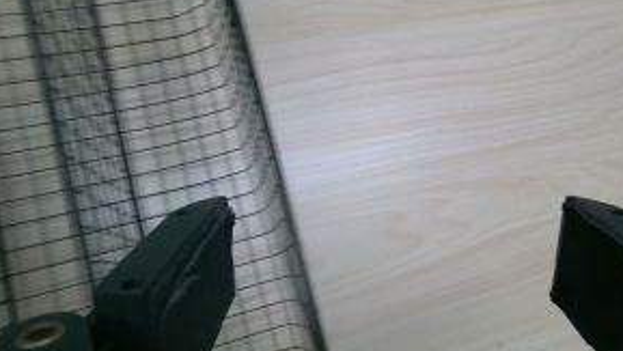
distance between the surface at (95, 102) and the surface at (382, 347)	242mm
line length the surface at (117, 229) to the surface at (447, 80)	253mm
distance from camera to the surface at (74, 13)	314mm
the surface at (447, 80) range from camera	354mm
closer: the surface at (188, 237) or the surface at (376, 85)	The surface at (188, 237)
